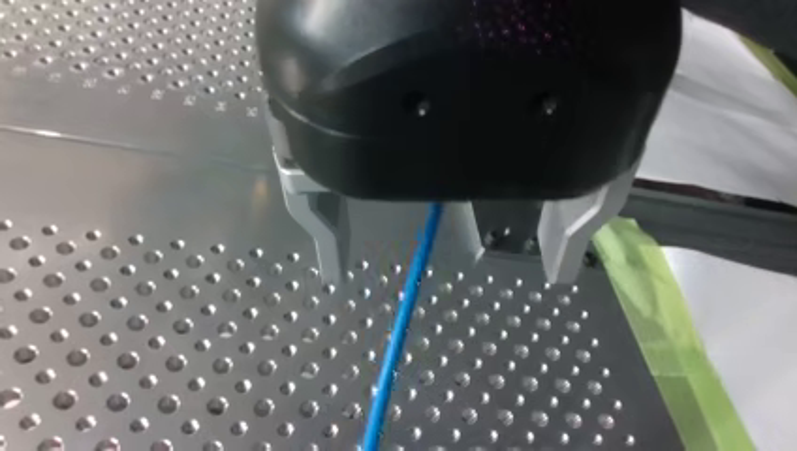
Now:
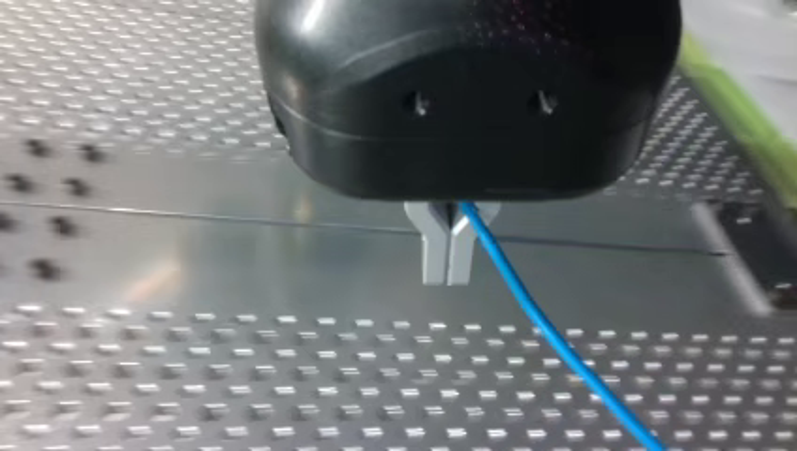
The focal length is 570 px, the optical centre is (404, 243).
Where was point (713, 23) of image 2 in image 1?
hidden
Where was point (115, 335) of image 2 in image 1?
out of view
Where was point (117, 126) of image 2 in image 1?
out of view
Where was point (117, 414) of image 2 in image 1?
out of view
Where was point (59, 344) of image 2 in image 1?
out of view
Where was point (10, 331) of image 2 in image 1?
out of view
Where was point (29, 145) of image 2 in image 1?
out of view
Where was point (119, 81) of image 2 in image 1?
out of view
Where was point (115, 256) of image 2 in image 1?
out of view
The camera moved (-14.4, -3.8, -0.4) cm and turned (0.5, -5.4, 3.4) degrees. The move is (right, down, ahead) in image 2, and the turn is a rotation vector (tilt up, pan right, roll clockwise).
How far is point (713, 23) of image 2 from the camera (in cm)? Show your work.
Same point in image 1: hidden, so can't triangulate
Depth by eye ≈ 68.3 cm
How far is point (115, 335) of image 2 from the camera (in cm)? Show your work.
Same point in image 1: out of view, so can't triangulate
Depth by eye ≈ 27.2 cm
